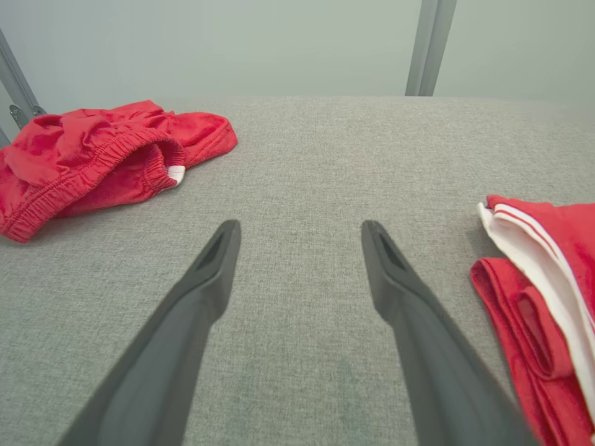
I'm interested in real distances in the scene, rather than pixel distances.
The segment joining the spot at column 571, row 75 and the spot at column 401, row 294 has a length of 830 mm.
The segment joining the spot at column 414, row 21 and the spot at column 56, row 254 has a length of 662 mm.
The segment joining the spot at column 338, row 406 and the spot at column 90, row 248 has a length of 181 mm.
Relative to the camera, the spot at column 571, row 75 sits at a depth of 611 mm.
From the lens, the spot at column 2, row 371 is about 147 mm away.
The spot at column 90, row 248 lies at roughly 199 mm from the camera.
